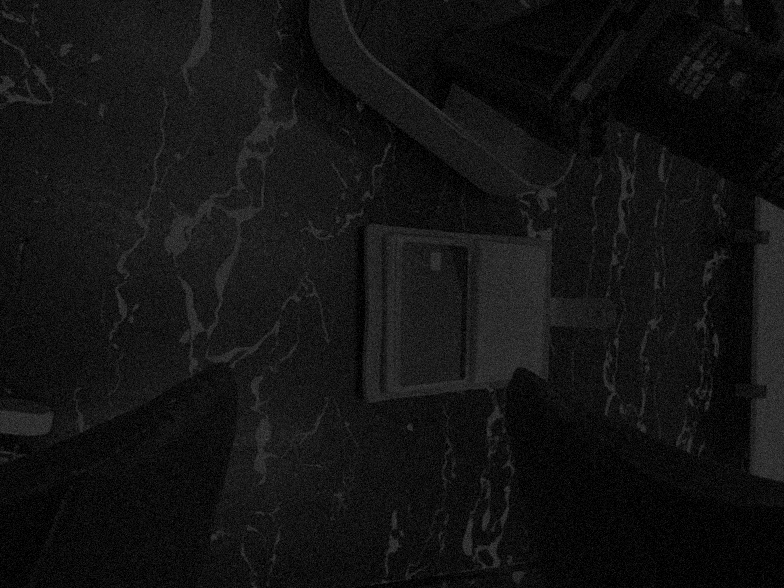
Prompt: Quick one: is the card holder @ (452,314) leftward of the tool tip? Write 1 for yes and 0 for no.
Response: 0

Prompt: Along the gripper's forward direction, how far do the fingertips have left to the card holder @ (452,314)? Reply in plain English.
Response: 14.1 cm.

